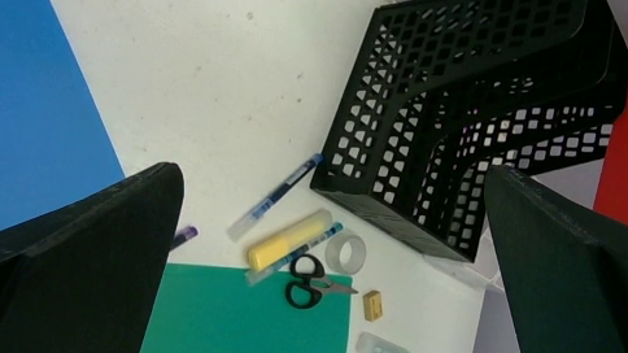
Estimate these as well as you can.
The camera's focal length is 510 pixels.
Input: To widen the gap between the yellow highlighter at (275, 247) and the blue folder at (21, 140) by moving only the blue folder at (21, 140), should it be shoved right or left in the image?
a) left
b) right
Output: a
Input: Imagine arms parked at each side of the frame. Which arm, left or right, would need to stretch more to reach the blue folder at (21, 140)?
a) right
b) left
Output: a
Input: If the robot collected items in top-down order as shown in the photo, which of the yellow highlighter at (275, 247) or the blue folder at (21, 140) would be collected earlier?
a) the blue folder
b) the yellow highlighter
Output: a
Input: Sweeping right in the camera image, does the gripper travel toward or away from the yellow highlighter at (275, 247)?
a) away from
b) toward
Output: a
